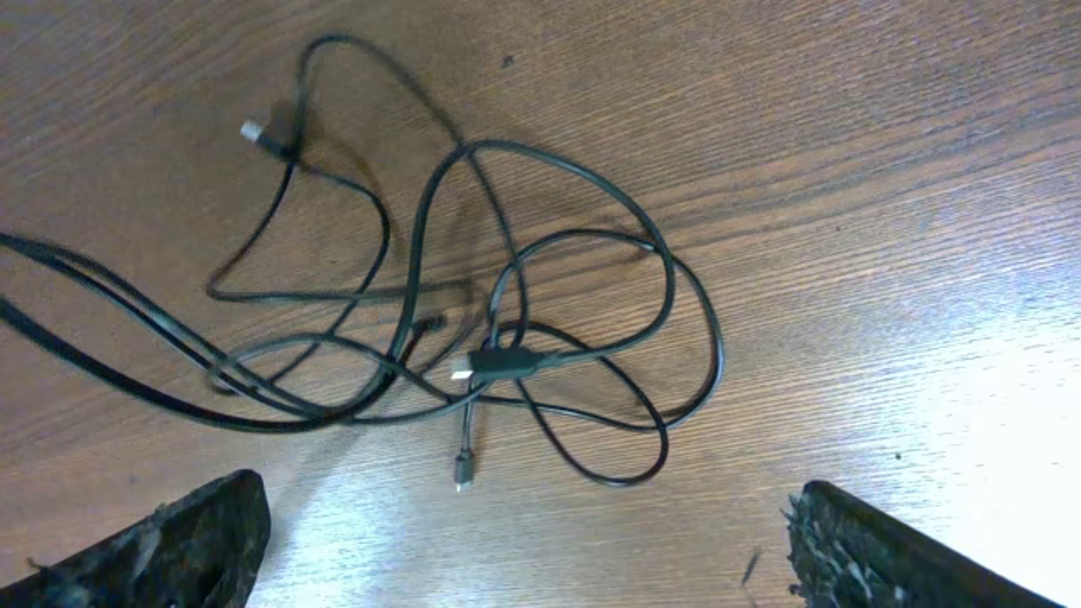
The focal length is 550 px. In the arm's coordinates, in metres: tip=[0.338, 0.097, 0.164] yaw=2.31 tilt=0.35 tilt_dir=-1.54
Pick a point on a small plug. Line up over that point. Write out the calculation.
Small plug: pixel (463, 463)
Where the gripper would land: (636, 309)
Offset right in the picture ~ -0.088 m
Offset up in the picture ~ -0.090 m
Picture right, in the arm's axes = (cos(yaw), sin(yaw)) = (cos(2.31), sin(2.31)) = (-0.674, 0.739)
Picture up, in the arm's axes = (-sin(yaw), cos(yaw)) = (-0.739, -0.674)
Move = offset right * picture right + offset up * picture up = -0.088 * (-0.674, 0.739) + (-0.090) * (-0.739, -0.674) = (0.126, -0.004) m
Target = tip + move = (0.338, 0.097) + (0.126, -0.004) = (0.464, 0.093) m
Length of the move = sqrt(0.126**2 + (-0.004)**2) = 0.126 m
Lined up before moving (within 0.02 m)? 0.126 >= 0.02, so no
